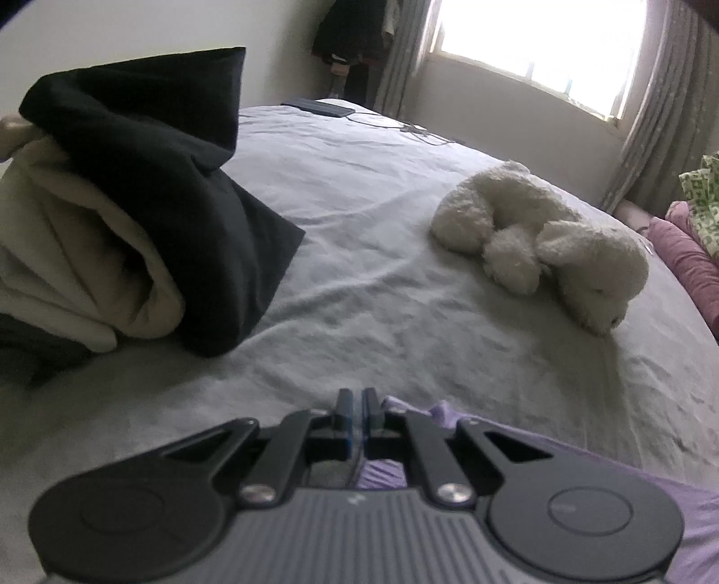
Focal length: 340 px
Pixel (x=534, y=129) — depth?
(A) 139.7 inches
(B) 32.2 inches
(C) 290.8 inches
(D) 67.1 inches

D

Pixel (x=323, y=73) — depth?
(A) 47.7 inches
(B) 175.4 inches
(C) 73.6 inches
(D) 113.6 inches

C

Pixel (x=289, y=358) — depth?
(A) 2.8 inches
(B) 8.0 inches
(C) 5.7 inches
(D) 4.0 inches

B

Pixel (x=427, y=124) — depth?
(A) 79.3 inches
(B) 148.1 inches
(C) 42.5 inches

A

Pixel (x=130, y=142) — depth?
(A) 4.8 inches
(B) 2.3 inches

A

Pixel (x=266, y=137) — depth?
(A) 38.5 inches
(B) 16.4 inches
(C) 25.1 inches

C

